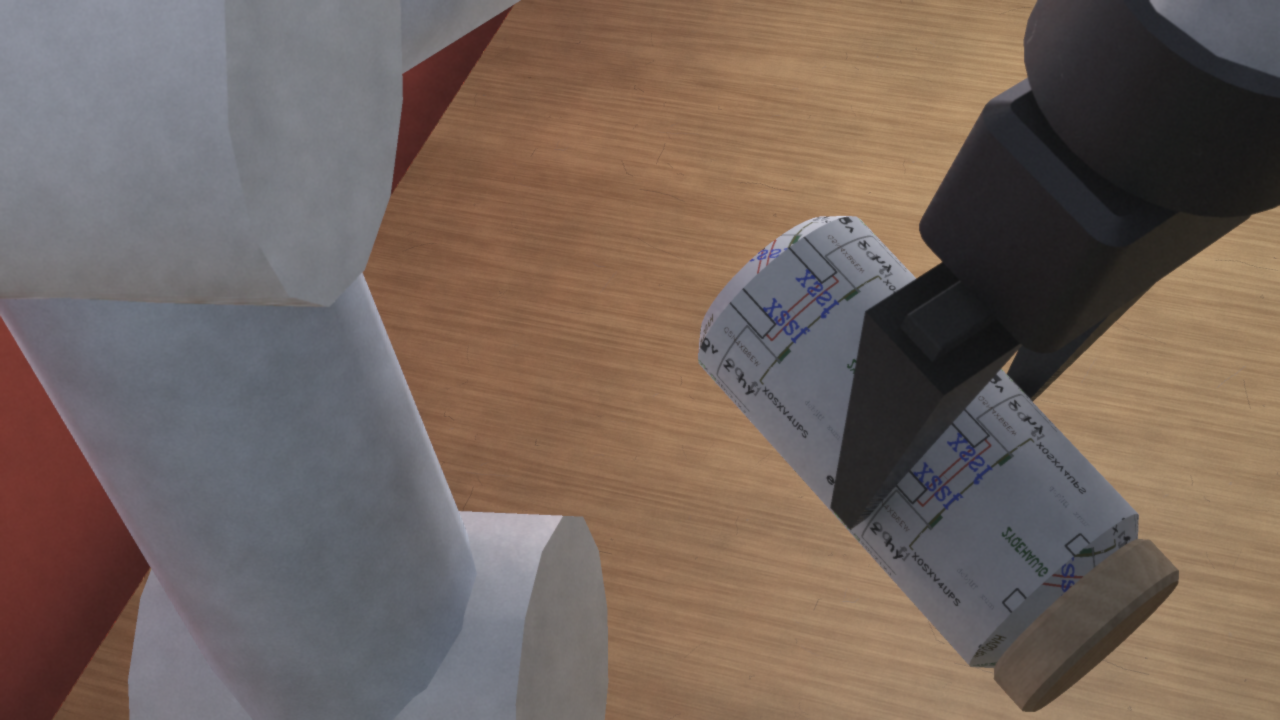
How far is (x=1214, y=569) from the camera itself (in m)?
0.950

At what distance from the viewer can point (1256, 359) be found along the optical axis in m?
1.020

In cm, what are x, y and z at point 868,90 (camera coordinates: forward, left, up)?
(117.0, -10.7, 12.6)

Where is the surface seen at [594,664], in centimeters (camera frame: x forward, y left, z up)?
(78.0, 1.4, -9.5)

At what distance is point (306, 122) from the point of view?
524 mm

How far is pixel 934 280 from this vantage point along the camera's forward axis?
58.4 centimetres

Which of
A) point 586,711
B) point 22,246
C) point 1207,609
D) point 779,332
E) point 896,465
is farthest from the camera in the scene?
point 1207,609

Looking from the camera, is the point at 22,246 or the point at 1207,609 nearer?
the point at 22,246

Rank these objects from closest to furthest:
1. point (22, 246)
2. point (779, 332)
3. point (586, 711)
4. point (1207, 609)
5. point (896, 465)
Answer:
point (22, 246) < point (896, 465) < point (779, 332) < point (586, 711) < point (1207, 609)

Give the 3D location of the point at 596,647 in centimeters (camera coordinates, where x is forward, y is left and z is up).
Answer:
(78.1, 1.4, -9.0)

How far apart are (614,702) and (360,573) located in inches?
12.37

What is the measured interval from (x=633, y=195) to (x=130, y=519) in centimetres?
53.3

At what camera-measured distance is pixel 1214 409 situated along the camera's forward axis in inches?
39.56

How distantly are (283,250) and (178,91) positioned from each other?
0.044 metres

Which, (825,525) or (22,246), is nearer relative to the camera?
(22,246)

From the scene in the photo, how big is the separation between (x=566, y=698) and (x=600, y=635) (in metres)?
0.042

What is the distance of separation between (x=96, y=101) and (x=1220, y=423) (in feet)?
2.022

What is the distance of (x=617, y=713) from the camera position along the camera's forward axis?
0.945 metres

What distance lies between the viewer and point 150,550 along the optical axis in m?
0.647

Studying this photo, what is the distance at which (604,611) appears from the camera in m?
0.790

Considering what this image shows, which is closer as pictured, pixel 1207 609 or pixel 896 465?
pixel 896 465

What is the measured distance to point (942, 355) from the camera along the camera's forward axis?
1.876 feet

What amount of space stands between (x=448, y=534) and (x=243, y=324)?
13.7cm
